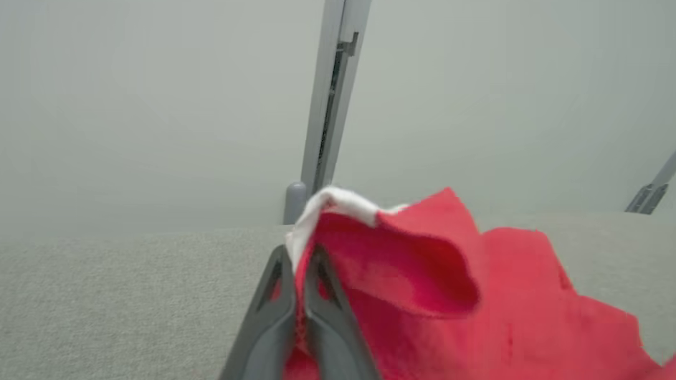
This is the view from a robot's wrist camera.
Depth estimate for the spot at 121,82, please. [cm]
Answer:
Approximately 48.2 centimetres.
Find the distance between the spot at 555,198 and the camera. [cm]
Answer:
Depth: 96.2 centimetres.
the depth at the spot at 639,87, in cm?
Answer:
Looks like 82.8 centimetres.
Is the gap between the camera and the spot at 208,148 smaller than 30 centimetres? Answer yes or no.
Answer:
no
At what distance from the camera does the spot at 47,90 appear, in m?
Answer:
Its depth is about 0.454 metres.
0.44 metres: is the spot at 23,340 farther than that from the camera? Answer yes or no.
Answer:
no
